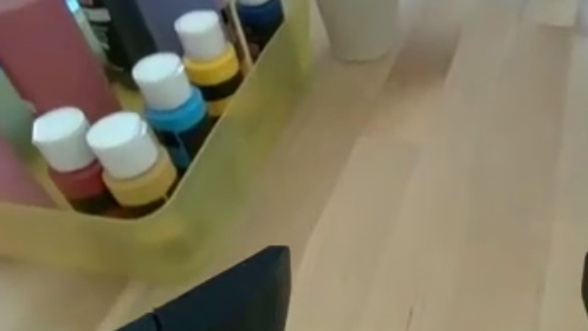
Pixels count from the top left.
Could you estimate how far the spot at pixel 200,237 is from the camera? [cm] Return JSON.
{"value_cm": 32.4}
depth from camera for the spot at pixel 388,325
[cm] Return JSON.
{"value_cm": 28.2}
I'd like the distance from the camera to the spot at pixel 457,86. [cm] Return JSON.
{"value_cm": 41.6}
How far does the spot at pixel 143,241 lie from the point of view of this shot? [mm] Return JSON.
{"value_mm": 298}
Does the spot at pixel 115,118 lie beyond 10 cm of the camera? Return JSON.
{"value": true}
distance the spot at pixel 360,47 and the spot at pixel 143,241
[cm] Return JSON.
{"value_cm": 24.6}
